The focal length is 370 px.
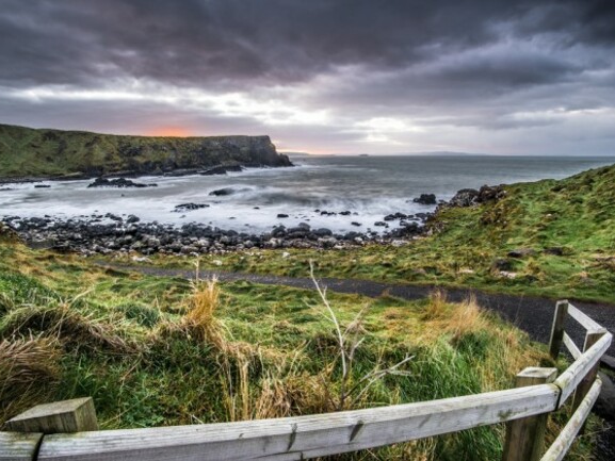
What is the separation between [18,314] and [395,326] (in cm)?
516

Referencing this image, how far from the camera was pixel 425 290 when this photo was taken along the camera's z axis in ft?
37.6

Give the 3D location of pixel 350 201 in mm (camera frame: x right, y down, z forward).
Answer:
(4756, -3228, 41530)

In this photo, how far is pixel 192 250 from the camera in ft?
68.4

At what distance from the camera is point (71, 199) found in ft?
145

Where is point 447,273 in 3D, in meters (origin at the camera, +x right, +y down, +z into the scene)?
(4.78, 1.47, 12.81)

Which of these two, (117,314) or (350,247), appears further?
(350,247)

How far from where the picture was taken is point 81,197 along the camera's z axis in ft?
152

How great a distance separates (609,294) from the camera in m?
9.95

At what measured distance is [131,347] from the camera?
3.56 metres

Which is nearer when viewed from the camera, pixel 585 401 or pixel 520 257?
pixel 585 401

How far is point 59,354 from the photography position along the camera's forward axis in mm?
2990

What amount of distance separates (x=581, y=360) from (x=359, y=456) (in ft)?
6.91

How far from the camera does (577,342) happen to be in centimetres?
729

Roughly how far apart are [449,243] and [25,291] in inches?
772

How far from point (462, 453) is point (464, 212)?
26972 millimetres

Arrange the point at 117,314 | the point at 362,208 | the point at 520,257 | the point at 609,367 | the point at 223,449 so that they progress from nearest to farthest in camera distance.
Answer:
the point at 223,449 → the point at 117,314 → the point at 609,367 → the point at 520,257 → the point at 362,208

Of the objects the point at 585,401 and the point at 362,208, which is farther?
the point at 362,208

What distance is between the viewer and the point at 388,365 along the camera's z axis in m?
4.50

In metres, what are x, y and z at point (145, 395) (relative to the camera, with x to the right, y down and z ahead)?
(-1.35, 1.38, 3.02)

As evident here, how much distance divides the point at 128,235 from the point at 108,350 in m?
23.0

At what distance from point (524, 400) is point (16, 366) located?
3251 millimetres

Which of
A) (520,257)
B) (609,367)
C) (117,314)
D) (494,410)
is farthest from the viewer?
(520,257)
